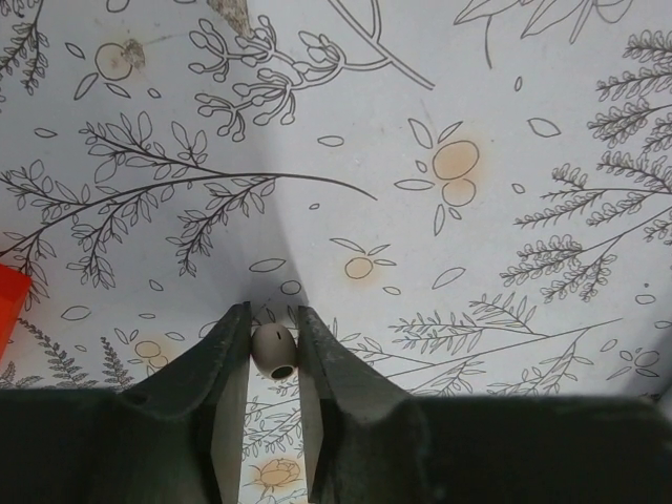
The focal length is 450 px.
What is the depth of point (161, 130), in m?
0.12
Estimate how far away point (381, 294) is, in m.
0.15
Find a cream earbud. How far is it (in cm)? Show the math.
Location: (272, 338)
Edges: (273, 323), (273, 379)
Size in pixels = 379 − 323 = 56 px
True size ≈ 1.7 cm
Distance = focal length × true size ÷ size in pixels = 450 × 1.7 ÷ 56 = 13.7 cm
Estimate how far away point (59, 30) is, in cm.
10.8
